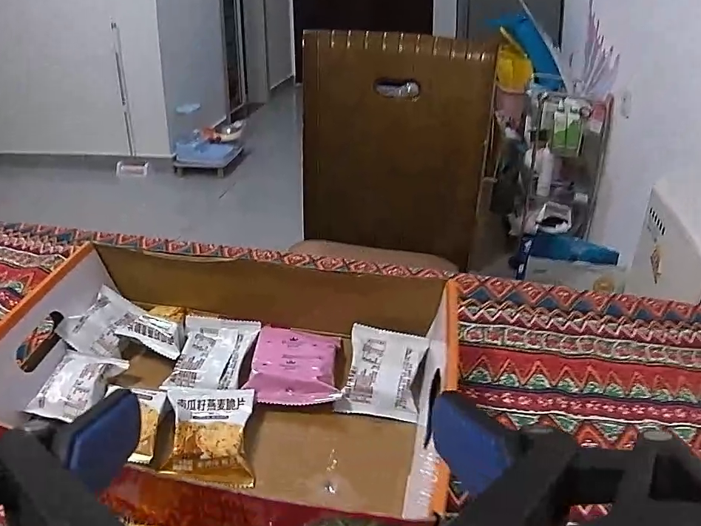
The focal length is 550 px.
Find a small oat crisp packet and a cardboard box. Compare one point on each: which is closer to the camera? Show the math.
Small oat crisp packet: at (379, 388), depth: about 38.8 cm
Cardboard box: at (317, 461), depth: about 35.2 cm
Compare the depths: 35.2 < 38.8
Closer to the camera: cardboard box
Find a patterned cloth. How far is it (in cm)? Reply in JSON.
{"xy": [601, 368], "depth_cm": 41.0}
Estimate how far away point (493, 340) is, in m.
0.454
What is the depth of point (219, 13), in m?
3.112
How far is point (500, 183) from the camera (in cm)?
217.1
